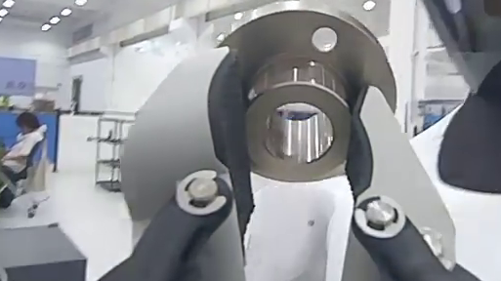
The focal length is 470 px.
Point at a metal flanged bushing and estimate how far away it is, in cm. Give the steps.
Location: (305, 66)
Edge pixels: (299, 10), (334, 175)
Span in the image = sqrt((334 - 299)^2 + (175 - 10)^2) = 169 px
True span: about 5.0 cm
Depth = focal length * true span / span in the image = 470 * 5.0 / 169 = 13.9 cm
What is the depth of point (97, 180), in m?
6.171
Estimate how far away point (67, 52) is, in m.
8.202
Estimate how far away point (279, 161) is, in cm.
14.1
